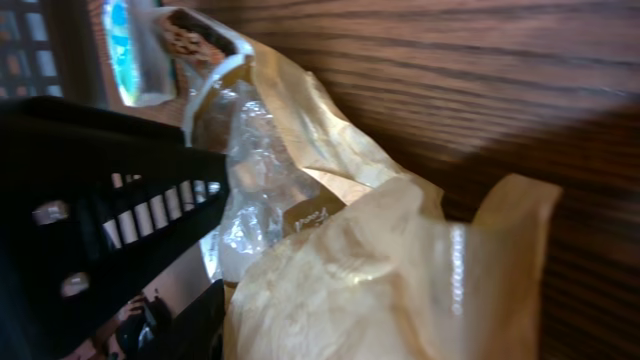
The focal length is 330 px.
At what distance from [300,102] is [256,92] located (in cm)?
2.1

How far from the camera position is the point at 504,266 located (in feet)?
0.235

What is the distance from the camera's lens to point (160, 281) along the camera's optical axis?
0.391 m

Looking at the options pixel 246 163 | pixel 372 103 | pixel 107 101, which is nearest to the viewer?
pixel 372 103

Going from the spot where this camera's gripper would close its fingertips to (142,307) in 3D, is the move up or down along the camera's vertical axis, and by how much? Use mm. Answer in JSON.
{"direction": "down", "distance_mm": 129}

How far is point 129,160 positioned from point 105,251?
0.091 feet

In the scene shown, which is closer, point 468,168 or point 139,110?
point 468,168

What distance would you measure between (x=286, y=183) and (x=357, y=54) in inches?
2.04

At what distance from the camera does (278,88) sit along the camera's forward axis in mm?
116

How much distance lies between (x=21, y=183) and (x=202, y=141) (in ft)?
0.273

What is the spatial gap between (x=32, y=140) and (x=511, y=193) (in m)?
0.116

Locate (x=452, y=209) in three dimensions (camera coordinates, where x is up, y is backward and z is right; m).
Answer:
(-0.009, -0.094, 0.039)

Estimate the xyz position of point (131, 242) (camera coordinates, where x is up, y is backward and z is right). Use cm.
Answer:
(-2.0, -10.0, -5.8)

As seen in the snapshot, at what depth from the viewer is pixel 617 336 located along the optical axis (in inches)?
2.81

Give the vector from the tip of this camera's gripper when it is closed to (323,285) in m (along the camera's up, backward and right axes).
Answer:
(0.011, 0.023, 0.002)

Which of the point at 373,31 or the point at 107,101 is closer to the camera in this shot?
the point at 373,31

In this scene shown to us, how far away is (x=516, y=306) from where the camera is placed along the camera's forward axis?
74 millimetres

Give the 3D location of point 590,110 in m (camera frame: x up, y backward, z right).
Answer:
(0.014, -0.066, 0.056)

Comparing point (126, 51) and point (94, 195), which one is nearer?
point (94, 195)

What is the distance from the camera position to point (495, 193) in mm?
83

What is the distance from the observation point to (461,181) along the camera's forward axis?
0.295 ft

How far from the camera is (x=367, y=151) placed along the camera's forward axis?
103mm

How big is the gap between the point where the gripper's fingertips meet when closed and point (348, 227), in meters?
0.027

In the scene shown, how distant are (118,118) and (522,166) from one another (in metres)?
0.165

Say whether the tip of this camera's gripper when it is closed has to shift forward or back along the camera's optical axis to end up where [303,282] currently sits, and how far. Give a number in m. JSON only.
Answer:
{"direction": "back", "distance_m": 0.020}

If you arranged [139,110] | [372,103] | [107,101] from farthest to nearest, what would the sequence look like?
[107,101] → [139,110] → [372,103]

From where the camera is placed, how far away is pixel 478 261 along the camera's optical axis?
2.66 inches
